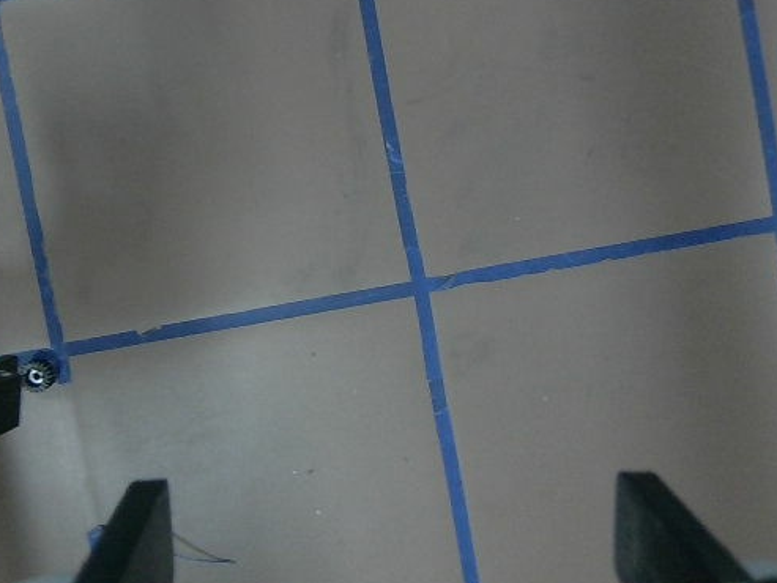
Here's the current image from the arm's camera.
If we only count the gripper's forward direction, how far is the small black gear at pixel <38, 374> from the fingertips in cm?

32.1 cm

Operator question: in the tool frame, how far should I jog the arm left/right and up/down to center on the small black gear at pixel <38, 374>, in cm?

21.0 cm to the left, 7.5 cm down

